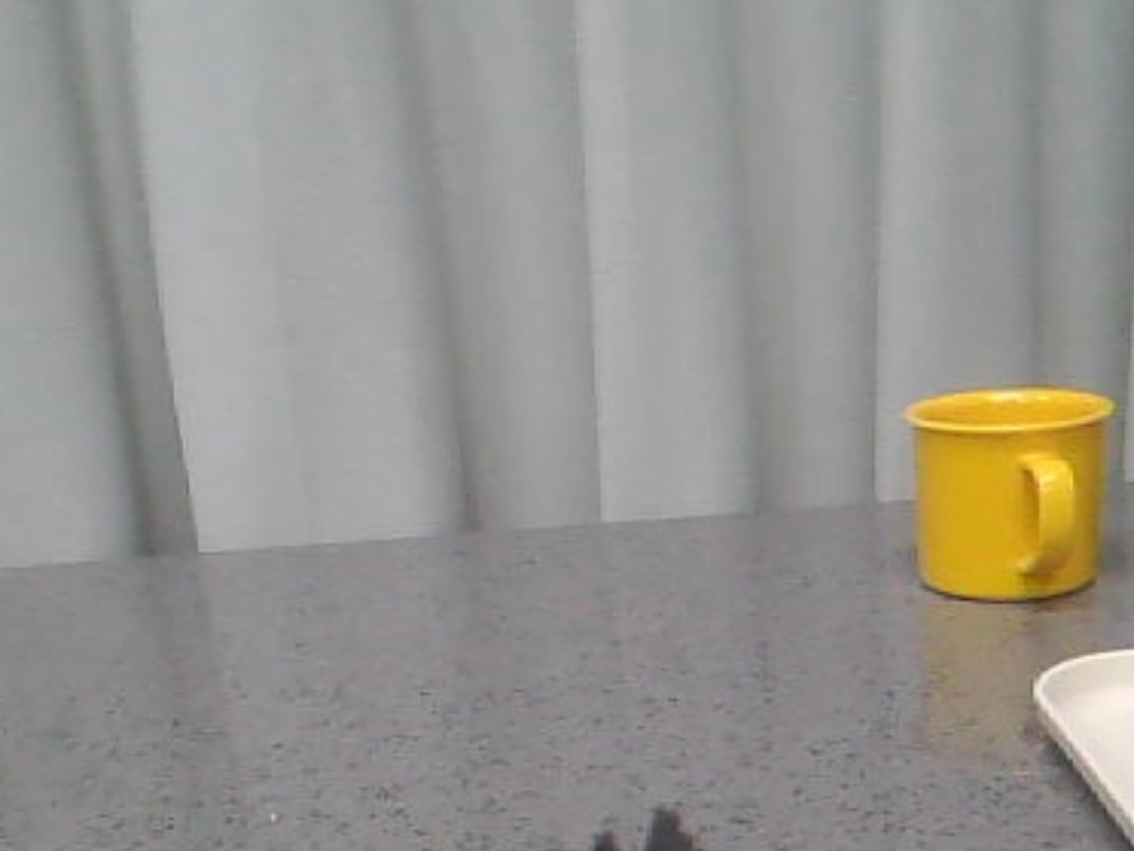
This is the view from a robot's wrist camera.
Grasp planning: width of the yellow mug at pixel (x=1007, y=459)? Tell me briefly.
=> The physical width of the yellow mug at pixel (x=1007, y=459) comes out to 6.6 centimeters.
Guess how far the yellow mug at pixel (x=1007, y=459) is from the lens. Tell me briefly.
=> The distance from the camera to the yellow mug at pixel (x=1007, y=459) is 53.4 centimeters.
